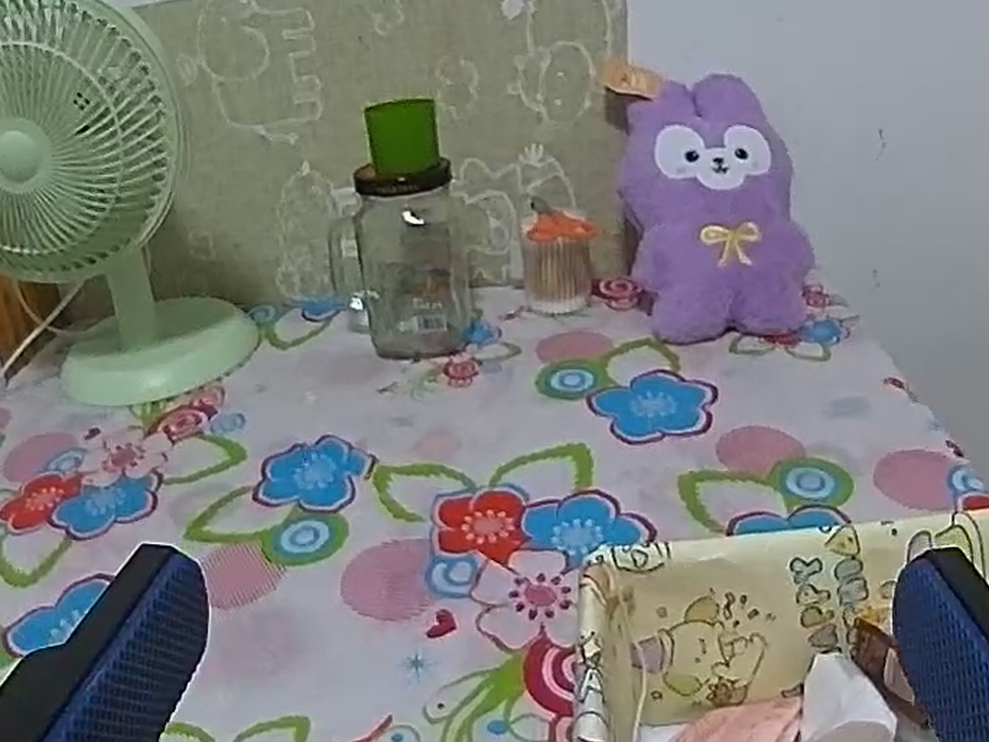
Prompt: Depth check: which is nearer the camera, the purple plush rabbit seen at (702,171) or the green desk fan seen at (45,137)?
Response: The green desk fan sits closer.

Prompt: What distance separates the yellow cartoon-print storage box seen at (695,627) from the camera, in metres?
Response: That's 0.295m.

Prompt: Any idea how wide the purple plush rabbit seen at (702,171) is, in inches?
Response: Something like 4.7in.

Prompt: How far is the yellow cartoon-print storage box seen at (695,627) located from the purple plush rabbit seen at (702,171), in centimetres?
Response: Roughly 42.6cm in a straight line.

